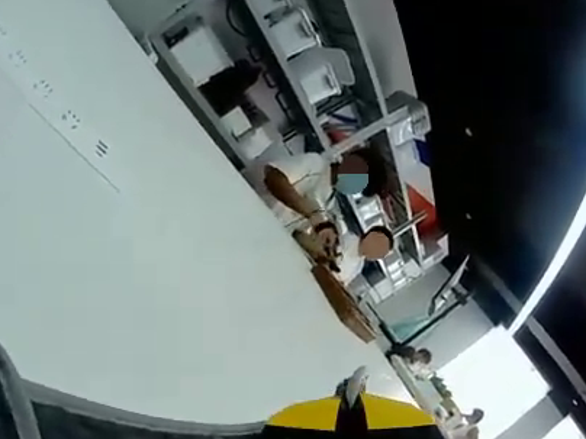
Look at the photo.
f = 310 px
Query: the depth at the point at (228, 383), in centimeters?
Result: 20.3 centimeters
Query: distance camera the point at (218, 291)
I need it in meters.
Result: 0.300 meters
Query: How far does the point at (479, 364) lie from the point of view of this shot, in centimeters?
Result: 430.1 centimeters
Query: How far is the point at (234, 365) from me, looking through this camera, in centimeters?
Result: 22.8 centimeters
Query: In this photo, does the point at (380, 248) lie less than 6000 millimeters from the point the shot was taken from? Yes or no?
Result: Yes
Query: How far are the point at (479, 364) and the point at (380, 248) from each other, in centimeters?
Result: 405.0 centimeters
